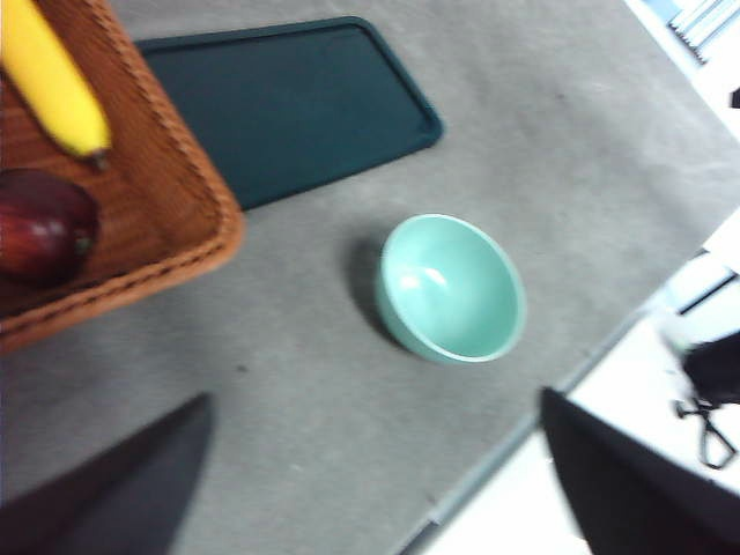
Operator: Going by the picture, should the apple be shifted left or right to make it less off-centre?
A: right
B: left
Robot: A
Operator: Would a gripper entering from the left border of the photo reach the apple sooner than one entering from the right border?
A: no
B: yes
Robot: B
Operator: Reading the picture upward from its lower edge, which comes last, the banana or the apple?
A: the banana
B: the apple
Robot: A
